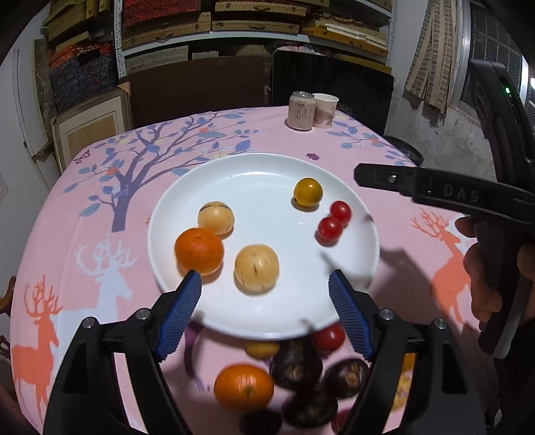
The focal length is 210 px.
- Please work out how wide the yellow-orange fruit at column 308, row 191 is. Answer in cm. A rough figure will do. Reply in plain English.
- My estimate is 4 cm.
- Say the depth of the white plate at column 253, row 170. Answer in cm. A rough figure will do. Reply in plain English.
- Roughly 30 cm.
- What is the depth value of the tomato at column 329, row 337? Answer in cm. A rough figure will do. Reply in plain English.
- Maybe 15 cm.
